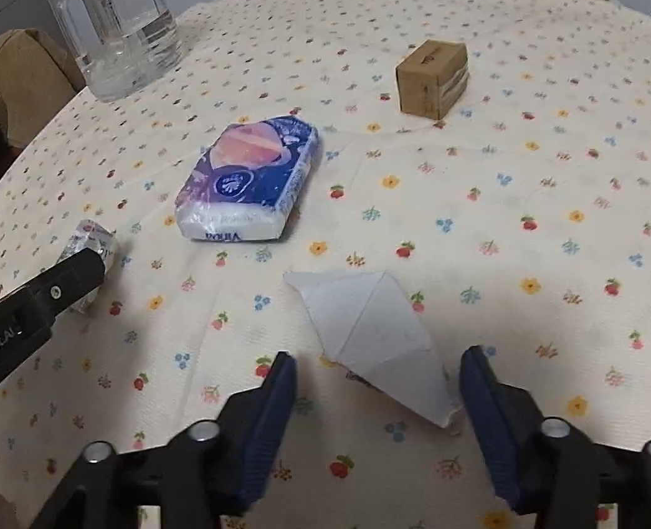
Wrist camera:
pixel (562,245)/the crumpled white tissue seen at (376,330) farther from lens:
pixel (562,245)
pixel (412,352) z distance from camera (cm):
12
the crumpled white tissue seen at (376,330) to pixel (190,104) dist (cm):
25
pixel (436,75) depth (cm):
18
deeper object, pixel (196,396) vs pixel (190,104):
pixel (190,104)
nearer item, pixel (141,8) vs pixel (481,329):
pixel (481,329)
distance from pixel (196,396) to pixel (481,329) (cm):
11
